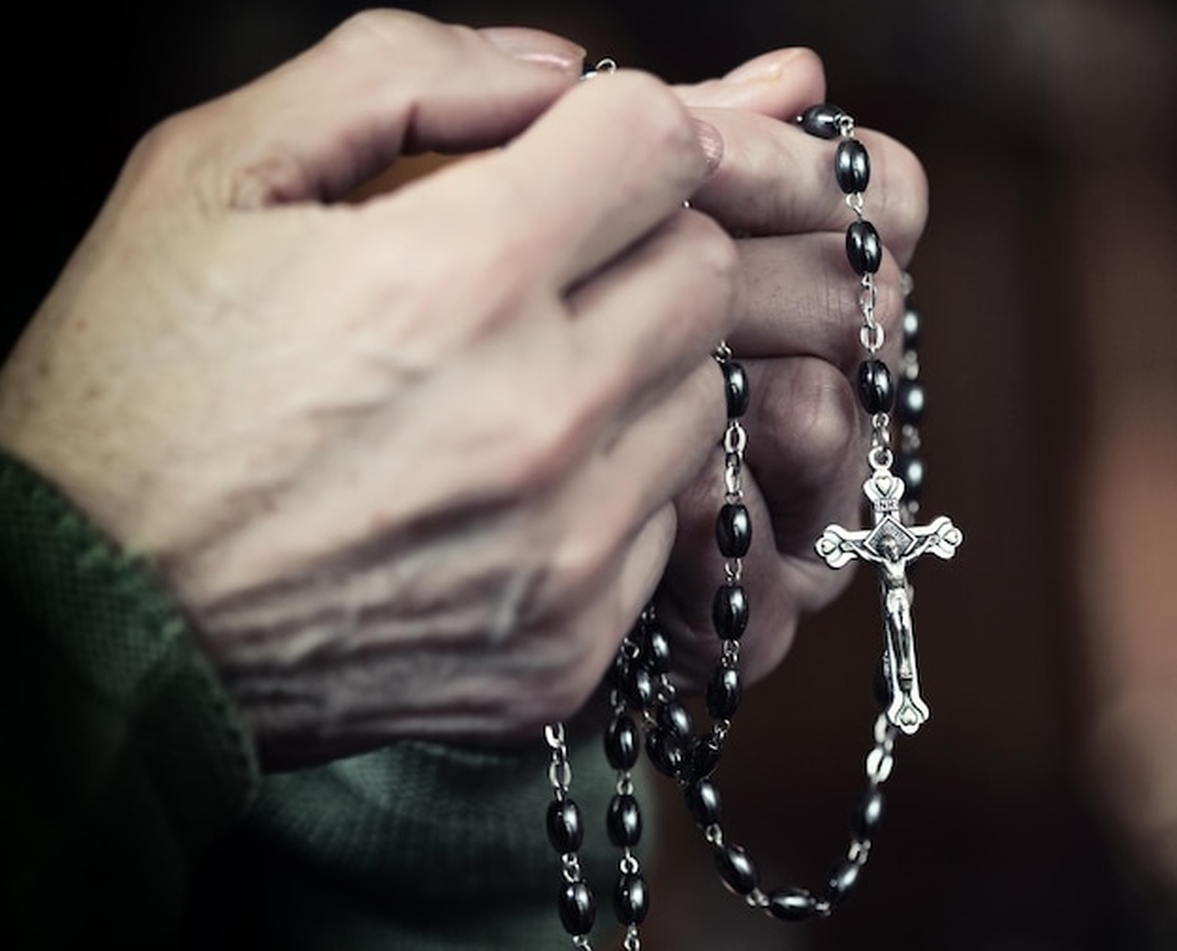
In reality, the figure of christ on crucifix is 1.8 centimetres wide.
The distance from the camera to the figure of christ on crucifix is 30.7 centimetres.
The length of the figure of christ on crucifix is about 3.7 centimetres.
